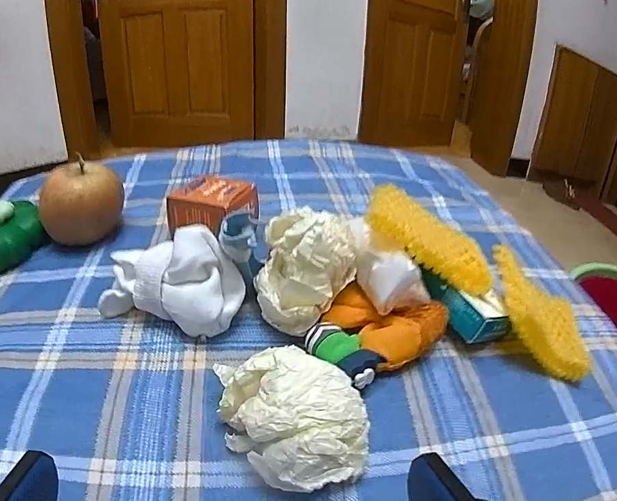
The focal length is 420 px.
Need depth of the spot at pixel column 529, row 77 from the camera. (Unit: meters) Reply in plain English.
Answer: Its depth is about 1.99 metres.
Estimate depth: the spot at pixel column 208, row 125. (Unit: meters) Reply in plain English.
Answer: It's 2.04 metres away.
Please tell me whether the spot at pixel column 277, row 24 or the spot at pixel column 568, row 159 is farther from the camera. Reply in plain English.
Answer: Probably the spot at pixel column 568, row 159.
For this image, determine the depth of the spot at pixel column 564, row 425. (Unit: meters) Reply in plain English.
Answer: Around 0.19 metres.
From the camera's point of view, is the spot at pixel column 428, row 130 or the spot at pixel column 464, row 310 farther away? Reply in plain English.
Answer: I'd go with the spot at pixel column 428, row 130.
